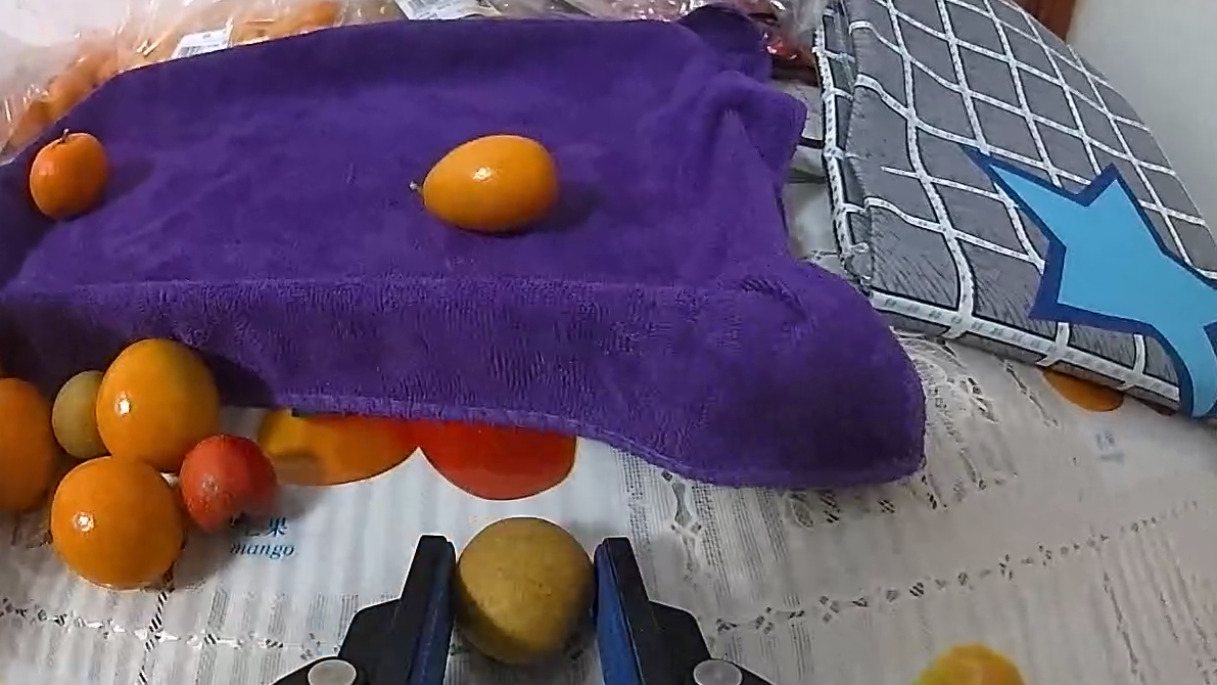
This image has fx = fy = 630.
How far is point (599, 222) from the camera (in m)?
0.20
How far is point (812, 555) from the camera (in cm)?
12.7
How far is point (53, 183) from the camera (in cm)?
21.5
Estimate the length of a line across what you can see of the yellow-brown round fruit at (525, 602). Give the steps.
True size ≈ 2.7 cm
Endpoints: (525, 517), (525, 665)
Size in pixels = 665 − 517 = 148 px
